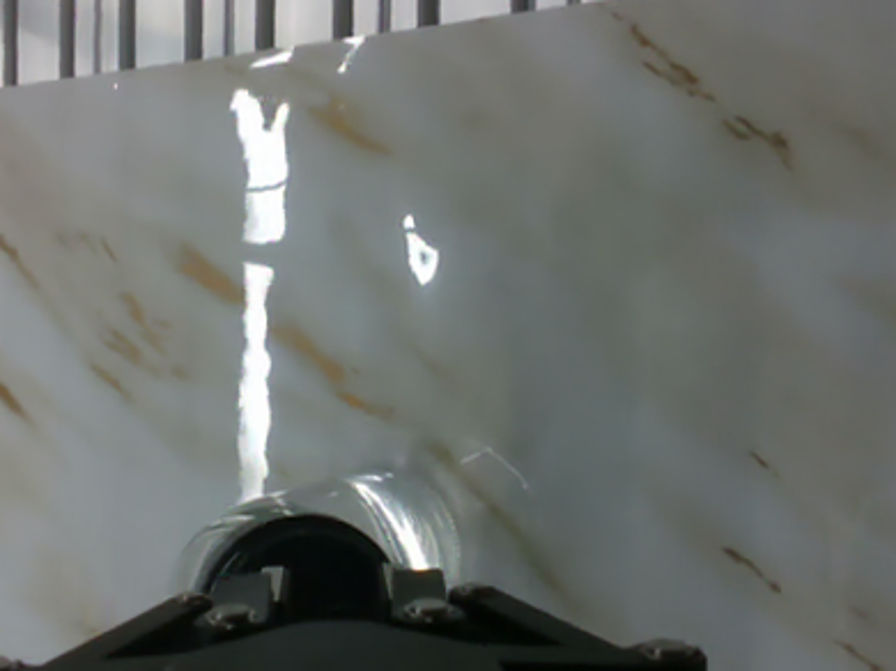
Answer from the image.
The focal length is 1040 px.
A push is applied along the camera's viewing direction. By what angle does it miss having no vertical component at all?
65 deg
